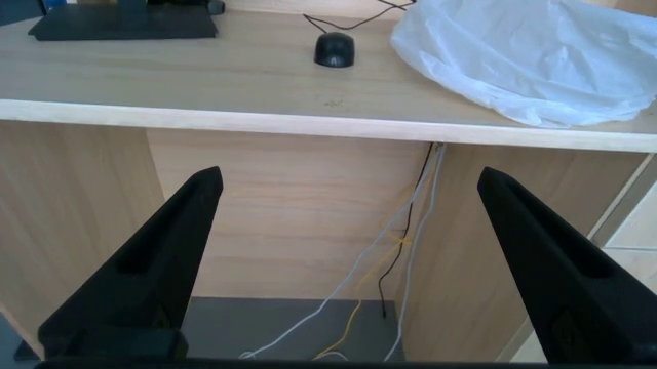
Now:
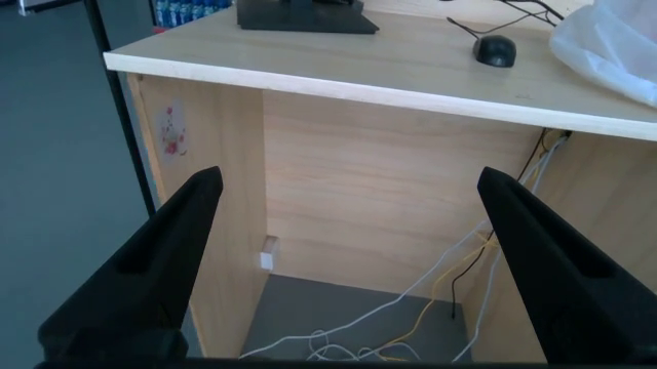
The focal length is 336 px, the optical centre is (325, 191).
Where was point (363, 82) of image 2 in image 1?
[127, 102]
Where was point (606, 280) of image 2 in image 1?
on the gripper
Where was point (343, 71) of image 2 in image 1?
[118, 88]
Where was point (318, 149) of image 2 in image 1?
[212, 161]
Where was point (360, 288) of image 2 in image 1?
[289, 298]
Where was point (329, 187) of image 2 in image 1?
[232, 199]
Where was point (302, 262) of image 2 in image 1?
[223, 280]
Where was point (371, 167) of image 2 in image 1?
[272, 175]
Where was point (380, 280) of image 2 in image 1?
[307, 288]
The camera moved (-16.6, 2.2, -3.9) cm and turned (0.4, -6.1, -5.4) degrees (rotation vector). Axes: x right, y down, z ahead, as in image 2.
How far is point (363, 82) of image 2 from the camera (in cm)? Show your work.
Same point in image 1: (127, 102)
Lens distortion: small
Without the rotation = (127, 102) rotated by (-0.4, 6.1, 5.4) degrees = (181, 94)
Disparity in x = 181 - 363 = -182 px
Pixels from centre = 181 - 325 = -144 px
Depth = (focal length * move right - pixels from centre * move ahead) / disparity = (336 * (-16.6) - (-144) * (-3.9)) / (-182) = (-5577.6 - 561.6) / (-182) = -6139.2 / (-182) = 33.7 cm
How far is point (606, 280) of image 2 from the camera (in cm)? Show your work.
Same point in image 1: it moves with the camera, so can't triangulate
Depth: about 7.8 cm
